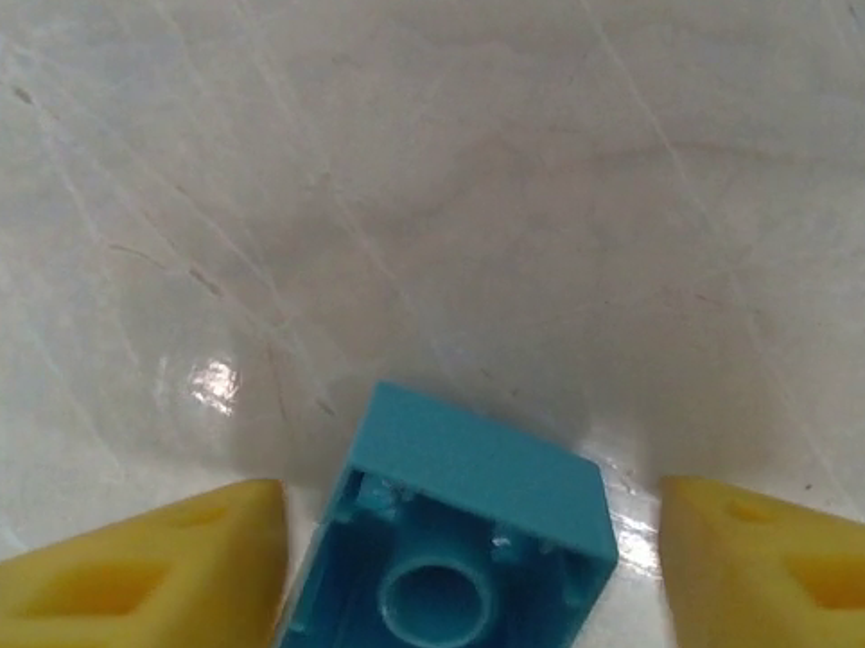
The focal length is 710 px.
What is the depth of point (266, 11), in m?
0.084
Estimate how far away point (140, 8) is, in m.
0.085
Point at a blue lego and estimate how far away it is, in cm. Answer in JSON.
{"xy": [462, 559], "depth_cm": 7.7}
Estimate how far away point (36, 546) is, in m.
0.107
